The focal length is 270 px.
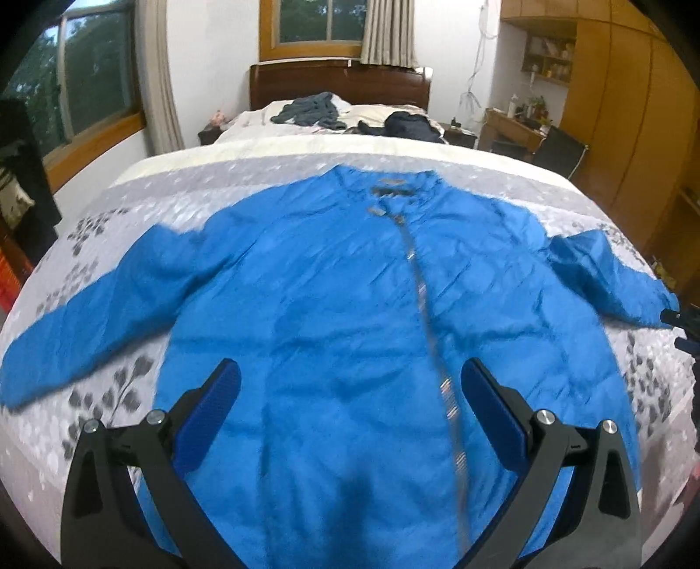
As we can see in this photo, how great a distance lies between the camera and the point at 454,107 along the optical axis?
6.521ft

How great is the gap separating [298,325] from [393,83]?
96.53 inches

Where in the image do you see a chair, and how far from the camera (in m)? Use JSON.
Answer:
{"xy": [556, 146], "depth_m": 1.178}

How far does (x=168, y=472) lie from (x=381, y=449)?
113 mm

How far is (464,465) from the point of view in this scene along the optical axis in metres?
0.120

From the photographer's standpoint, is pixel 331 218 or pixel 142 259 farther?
pixel 331 218

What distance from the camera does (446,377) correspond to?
0.527 ft

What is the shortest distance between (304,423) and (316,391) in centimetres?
2.1

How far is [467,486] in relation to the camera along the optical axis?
0.112m

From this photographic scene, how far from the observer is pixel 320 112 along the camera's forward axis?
167.3 cm

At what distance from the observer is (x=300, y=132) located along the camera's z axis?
58.84 inches

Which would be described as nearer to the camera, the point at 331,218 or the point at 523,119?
the point at 331,218

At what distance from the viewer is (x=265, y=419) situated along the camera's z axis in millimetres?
136

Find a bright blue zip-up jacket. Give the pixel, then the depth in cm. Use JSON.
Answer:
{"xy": [332, 306], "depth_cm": 20.1}

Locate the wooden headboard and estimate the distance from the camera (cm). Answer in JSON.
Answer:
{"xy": [337, 83], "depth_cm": 180.4}

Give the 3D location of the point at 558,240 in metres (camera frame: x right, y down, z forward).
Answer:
(0.259, -0.060, 0.262)

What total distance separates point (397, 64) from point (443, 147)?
1.968 meters

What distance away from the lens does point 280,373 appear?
6.20 inches

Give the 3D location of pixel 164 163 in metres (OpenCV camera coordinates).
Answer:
(-0.429, -0.286, 0.458)

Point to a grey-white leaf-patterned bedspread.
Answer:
(109, 394)

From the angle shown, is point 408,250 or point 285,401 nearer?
point 285,401
